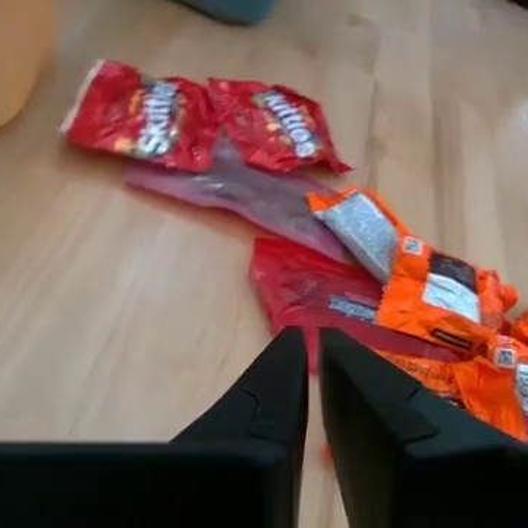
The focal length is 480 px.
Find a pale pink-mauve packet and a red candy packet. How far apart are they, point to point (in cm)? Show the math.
Pale pink-mauve packet: pixel (264, 197), depth ≈ 24.1 cm
Red candy packet: pixel (143, 118), depth ≈ 23.6 cm
Offset across the image ≈ 7.2 cm
Depth offset = 24.1 - 23.6 = 0.5 cm
Total distance = √(offset across the image² + depth offset²) = √(7.2² + 0.5²) = 7.2 cm
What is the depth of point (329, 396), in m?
0.089
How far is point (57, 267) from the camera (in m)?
0.191
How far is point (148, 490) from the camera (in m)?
0.035
